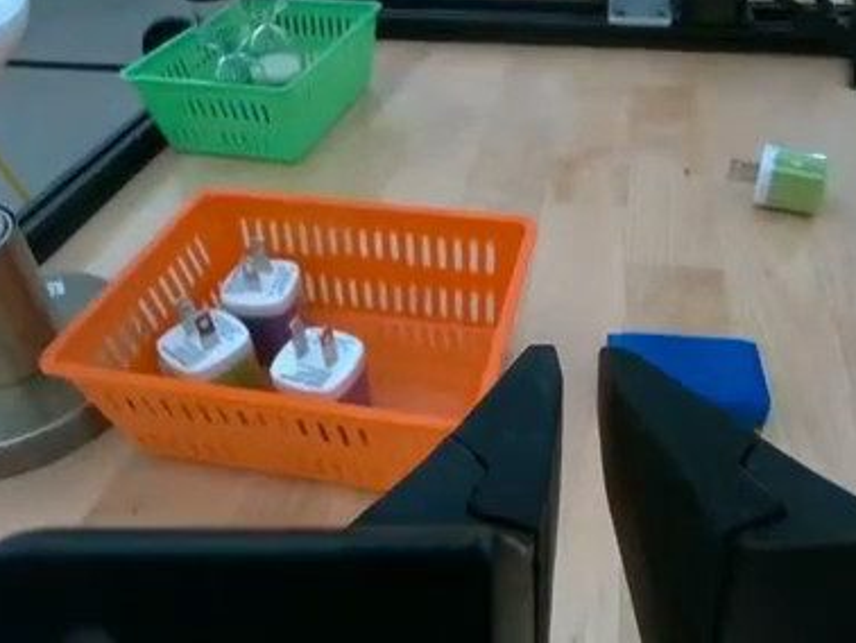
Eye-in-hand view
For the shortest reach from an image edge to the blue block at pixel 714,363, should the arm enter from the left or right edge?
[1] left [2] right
2
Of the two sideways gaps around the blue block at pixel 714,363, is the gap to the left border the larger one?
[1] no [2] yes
2
